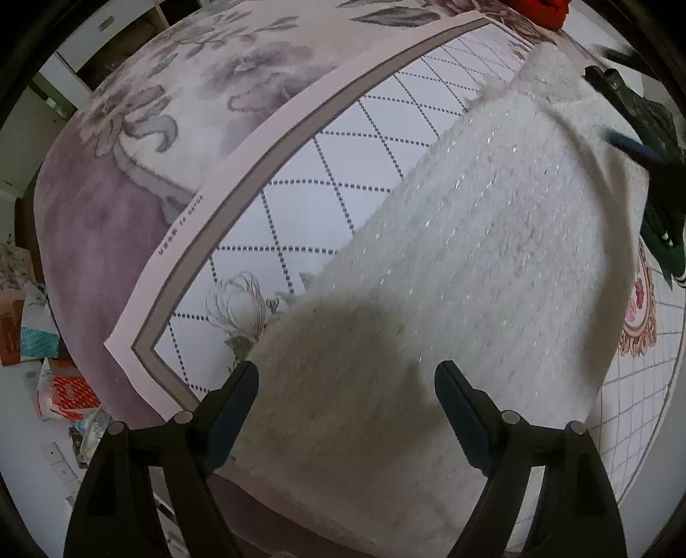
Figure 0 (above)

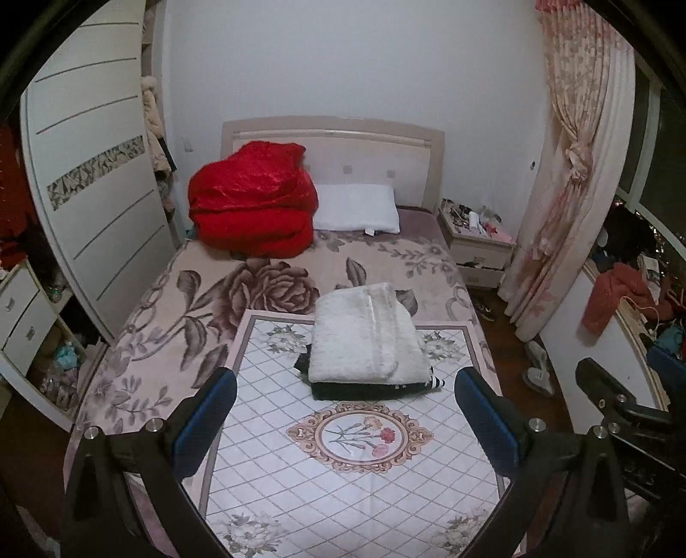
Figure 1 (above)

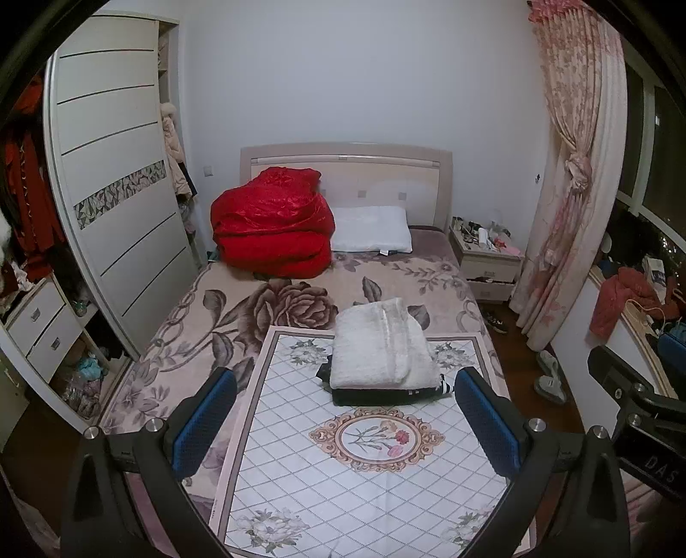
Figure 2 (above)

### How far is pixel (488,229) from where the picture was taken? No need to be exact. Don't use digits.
sixty-five inches

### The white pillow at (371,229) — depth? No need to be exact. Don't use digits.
fifty-eight inches

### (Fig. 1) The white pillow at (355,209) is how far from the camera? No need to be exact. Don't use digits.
fifty-four inches

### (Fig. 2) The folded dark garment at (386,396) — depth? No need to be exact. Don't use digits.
twenty-nine inches

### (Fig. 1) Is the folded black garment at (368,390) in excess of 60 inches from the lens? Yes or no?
no

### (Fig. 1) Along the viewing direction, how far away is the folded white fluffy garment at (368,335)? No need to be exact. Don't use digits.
twenty-six inches

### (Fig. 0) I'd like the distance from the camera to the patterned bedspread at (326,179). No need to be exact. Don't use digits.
seven inches

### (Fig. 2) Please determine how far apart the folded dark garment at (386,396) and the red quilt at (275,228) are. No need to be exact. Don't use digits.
thirty-three inches

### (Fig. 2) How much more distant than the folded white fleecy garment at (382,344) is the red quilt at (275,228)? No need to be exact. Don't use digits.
sixteen inches

